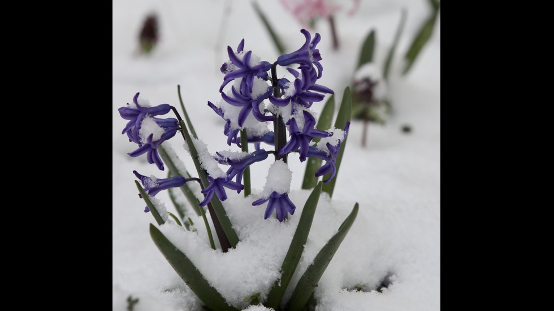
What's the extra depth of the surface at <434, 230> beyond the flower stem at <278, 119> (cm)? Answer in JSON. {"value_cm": 15.3}
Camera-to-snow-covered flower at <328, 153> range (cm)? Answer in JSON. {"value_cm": 43.4}
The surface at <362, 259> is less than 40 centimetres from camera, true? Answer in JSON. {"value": false}
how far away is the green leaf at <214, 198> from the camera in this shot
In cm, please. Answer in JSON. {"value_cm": 43.3}
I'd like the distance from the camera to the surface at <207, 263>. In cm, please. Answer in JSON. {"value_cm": 44.1}
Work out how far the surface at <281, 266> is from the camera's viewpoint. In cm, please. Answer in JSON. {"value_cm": 44.5}
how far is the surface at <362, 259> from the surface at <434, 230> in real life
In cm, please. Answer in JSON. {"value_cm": 10.7}
